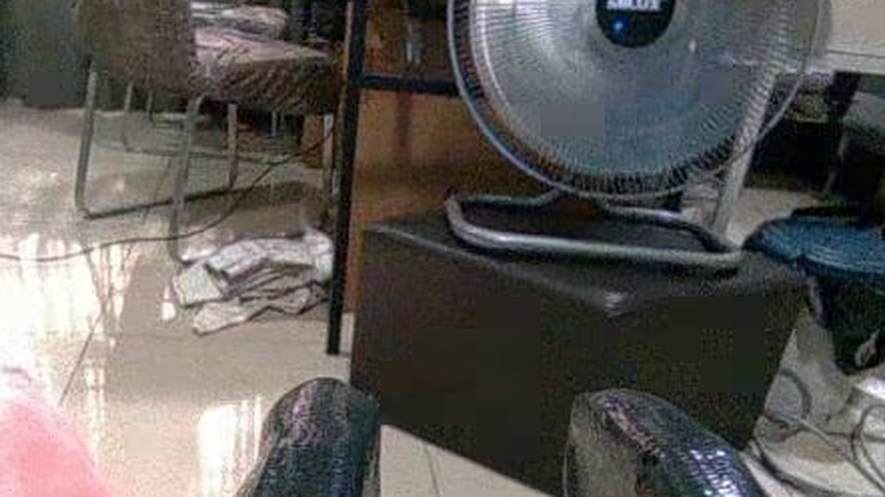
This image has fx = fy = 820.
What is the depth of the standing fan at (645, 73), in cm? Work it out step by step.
Real size ≈ 43.1 cm
Opposite edges: (454, 71), (803, 75)
Size in pixels = √((803 - 454)² + (75 - 71)²) = 349 px
Distance = focal length × real size / size in pixels = 820 × 43.1 / 349 = 101.3 cm
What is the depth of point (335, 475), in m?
0.072
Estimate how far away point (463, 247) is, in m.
1.065
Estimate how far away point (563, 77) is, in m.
1.033
